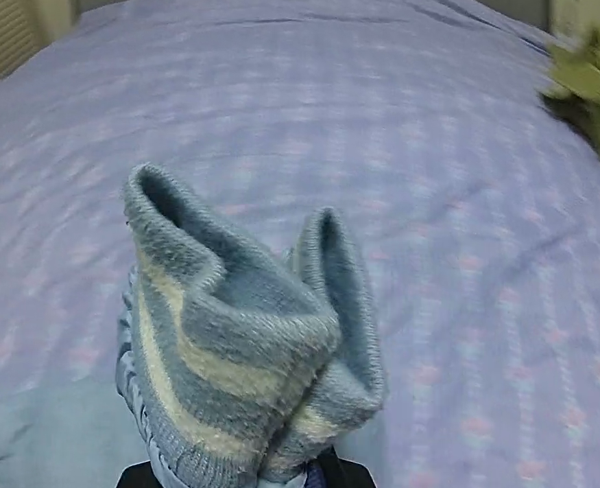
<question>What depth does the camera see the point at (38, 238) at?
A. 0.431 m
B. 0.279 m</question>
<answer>A.</answer>
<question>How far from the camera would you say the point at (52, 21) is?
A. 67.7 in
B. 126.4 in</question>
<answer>A.</answer>
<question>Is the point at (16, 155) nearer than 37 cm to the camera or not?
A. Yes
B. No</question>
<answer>B.</answer>
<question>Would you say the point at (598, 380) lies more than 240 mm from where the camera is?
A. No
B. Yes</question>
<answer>B.</answer>
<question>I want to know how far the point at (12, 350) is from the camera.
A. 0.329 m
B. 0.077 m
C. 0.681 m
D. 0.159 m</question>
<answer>A.</answer>
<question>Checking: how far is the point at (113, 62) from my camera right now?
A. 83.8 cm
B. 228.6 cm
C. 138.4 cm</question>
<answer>A.</answer>
